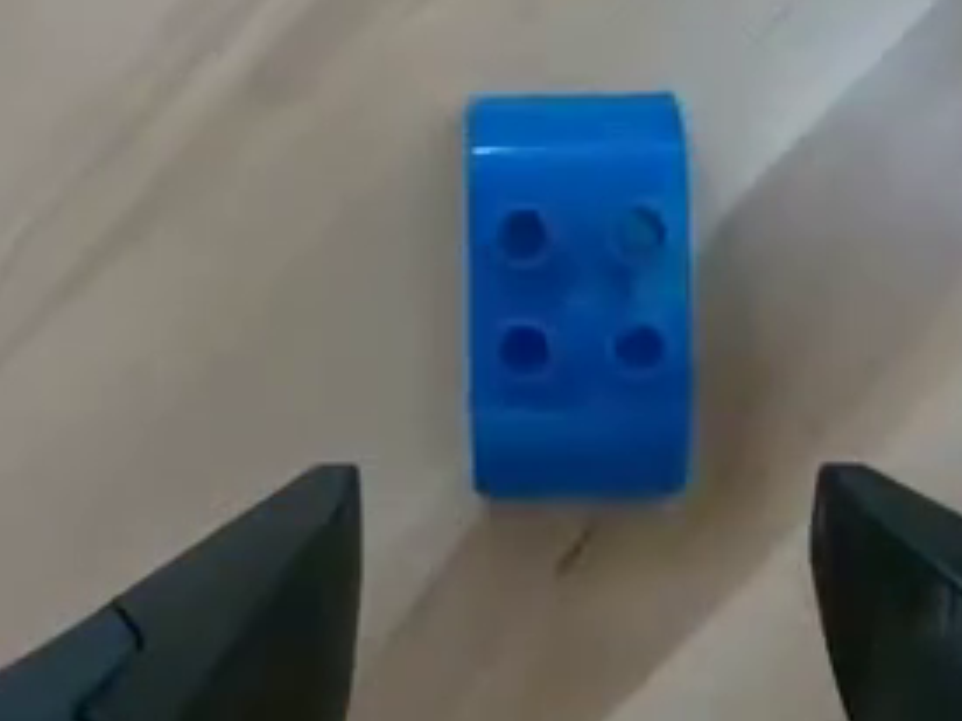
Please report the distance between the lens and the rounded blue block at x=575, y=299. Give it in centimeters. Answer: 16.3 cm.
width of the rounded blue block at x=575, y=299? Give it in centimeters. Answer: 3.2 cm.
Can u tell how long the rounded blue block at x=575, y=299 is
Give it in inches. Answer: 2.4 in.
